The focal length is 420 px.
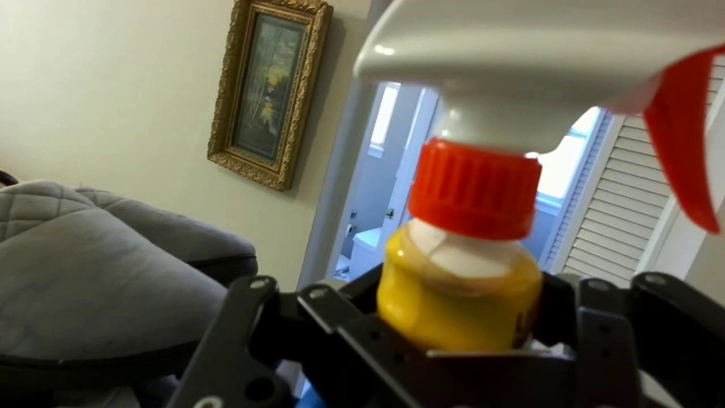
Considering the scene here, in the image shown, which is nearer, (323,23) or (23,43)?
(323,23)

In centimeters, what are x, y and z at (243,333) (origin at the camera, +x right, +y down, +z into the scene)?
(-3.0, 3.1, 10.1)

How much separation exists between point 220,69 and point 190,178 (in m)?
0.371

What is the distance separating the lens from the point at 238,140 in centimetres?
125.1

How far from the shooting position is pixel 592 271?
1.356m

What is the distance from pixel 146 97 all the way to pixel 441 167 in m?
1.569

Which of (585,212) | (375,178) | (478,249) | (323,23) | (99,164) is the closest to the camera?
(478,249)

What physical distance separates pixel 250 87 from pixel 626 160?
1171mm

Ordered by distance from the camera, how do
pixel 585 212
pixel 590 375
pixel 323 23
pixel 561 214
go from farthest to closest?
pixel 561 214 → pixel 585 212 → pixel 323 23 → pixel 590 375

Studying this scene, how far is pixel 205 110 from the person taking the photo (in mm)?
1315

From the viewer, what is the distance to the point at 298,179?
48.27 inches

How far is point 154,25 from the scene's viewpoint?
1374 mm

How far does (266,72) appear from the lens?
1179 mm

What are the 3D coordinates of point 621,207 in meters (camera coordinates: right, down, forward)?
(0.802, 0.002, 1.304)

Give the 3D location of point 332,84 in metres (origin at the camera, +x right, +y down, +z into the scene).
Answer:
(-0.091, -0.341, 1.150)

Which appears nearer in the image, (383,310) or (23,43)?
(383,310)

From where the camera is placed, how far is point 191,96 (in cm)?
133.4

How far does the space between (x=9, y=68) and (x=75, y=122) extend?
0.514 meters

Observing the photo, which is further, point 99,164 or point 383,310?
point 99,164

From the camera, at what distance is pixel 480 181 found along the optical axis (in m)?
0.104

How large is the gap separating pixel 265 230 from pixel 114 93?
2.597ft

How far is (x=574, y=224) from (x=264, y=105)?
3.510ft

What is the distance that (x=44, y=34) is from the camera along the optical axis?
166.0cm
